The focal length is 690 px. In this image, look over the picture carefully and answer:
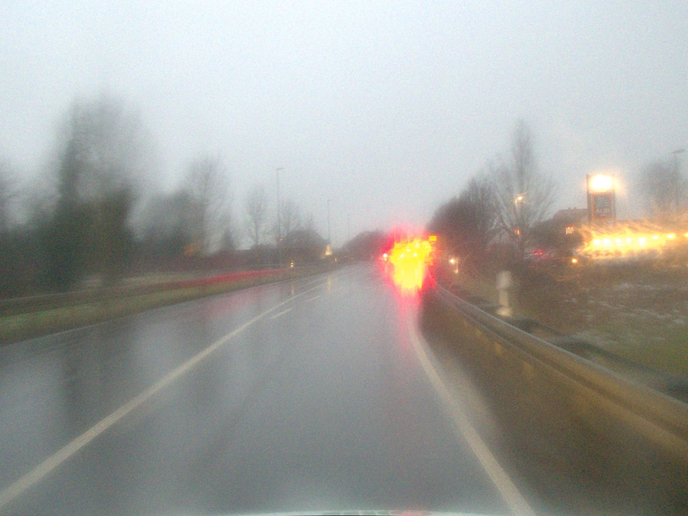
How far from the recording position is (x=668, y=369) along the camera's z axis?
39.0 feet

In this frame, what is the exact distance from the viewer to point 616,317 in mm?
19925

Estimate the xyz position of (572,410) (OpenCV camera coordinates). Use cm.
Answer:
(238, 150, 723)

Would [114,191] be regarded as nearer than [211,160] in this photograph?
Yes

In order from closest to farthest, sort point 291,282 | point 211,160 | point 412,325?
point 412,325
point 211,160
point 291,282

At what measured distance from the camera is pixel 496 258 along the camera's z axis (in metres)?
8.37

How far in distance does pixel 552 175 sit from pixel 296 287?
1208 inches

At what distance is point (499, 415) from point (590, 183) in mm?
60071

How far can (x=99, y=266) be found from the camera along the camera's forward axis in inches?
1032

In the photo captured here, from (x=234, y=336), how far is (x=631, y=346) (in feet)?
27.8

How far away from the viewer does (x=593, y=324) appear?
18650 mm

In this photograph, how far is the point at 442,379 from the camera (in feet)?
28.0

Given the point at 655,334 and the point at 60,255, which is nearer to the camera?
the point at 655,334

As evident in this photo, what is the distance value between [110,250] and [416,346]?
1794 centimetres

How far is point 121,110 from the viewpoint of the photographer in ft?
83.6

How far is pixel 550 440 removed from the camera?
6.19 m

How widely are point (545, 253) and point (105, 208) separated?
21065 millimetres

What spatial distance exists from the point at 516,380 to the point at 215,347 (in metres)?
4.98

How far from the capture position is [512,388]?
826 cm

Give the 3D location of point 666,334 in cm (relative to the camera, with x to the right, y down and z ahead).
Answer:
(783, 177, 1689)

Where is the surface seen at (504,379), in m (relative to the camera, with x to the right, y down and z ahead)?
(2.05, 1.47, 8.86)

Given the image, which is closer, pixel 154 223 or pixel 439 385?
pixel 439 385

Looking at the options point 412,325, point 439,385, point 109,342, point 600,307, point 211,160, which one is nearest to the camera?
point 439,385
